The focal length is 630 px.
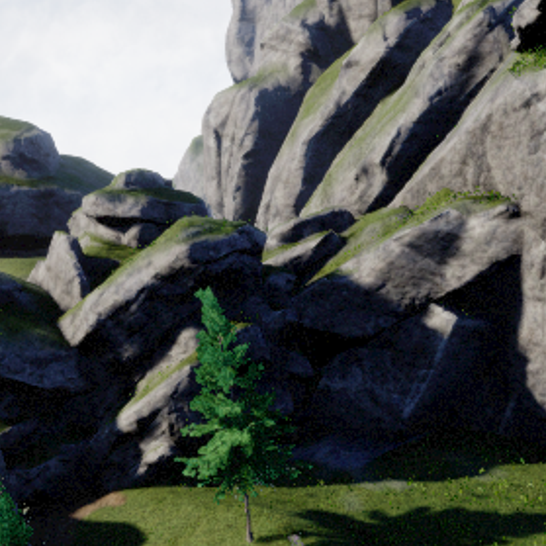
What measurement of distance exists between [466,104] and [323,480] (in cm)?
2765

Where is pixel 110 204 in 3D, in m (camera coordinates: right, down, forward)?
(-10.97, -4.59, 40.68)

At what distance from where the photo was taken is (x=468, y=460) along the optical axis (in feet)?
111

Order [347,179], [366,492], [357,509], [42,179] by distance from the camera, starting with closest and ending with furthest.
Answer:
[357,509], [366,492], [347,179], [42,179]

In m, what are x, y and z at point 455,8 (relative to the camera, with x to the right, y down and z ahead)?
(16.87, -25.82, 66.73)

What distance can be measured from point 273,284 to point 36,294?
15.0m

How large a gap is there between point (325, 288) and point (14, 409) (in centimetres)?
1888

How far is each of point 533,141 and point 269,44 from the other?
52423 millimetres

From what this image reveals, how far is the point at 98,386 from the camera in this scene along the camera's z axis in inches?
1374

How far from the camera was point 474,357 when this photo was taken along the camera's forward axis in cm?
3656

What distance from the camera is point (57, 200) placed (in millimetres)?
57985

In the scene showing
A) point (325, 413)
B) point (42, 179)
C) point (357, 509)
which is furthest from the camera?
point (42, 179)

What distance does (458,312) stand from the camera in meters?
36.0

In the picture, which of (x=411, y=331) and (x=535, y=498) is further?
(x=411, y=331)

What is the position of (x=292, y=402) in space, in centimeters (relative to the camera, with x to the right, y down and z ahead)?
(77, 702, 3501)

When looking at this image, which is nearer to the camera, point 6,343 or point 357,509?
point 357,509

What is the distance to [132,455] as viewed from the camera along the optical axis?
32790 millimetres

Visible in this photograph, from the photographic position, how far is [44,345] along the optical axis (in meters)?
32.9

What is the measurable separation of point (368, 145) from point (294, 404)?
20.2m

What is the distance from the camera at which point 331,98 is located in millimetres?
65430

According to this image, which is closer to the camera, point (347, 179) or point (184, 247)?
point (184, 247)

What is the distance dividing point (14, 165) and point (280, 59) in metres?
34.2

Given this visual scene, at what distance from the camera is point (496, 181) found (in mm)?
34967
